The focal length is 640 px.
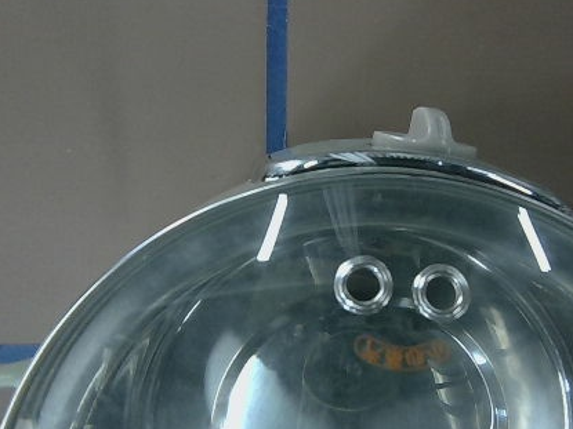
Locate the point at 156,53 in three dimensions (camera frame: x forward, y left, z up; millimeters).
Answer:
(319, 62, 78)

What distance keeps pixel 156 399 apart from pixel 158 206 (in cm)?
11.7

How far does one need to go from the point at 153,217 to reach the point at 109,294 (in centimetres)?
13.6

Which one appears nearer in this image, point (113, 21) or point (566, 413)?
point (566, 413)

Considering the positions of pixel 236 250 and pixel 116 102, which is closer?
pixel 236 250

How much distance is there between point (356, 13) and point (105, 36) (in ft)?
0.398

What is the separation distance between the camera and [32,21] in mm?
322

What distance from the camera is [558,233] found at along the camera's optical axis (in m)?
0.183

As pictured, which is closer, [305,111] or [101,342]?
[101,342]

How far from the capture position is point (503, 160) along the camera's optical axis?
12.19 inches

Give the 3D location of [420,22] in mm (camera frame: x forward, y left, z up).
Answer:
(308, -65, 93)

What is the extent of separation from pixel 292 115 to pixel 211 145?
42mm

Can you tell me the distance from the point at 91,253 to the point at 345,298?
0.517ft

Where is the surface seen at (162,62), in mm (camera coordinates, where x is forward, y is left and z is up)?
(319, 59, 73)

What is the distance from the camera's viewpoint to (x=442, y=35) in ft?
1.010

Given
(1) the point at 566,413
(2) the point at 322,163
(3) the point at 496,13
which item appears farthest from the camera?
(3) the point at 496,13

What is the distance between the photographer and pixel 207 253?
195mm

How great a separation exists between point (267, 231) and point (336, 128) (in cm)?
13.2

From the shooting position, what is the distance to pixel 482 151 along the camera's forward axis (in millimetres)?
310

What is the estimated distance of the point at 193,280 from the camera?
20.3 cm

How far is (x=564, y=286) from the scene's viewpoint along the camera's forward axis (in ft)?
0.641

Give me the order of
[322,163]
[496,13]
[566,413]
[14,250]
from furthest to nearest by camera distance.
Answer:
[14,250]
[496,13]
[566,413]
[322,163]

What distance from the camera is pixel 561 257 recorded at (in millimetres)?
188
